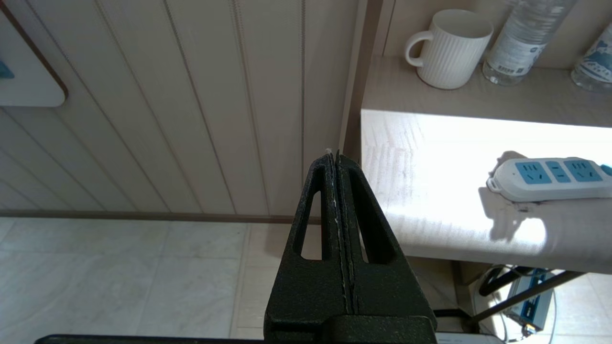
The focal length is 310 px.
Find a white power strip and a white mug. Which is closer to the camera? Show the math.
White power strip: at (547, 178), depth ≈ 39.0 cm
White mug: at (457, 36), depth ≈ 46.2 cm
Compare the depths: 39.0 < 46.2
Closer to the camera: white power strip
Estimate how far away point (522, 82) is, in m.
0.54
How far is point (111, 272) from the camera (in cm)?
108.8
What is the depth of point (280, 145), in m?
0.79
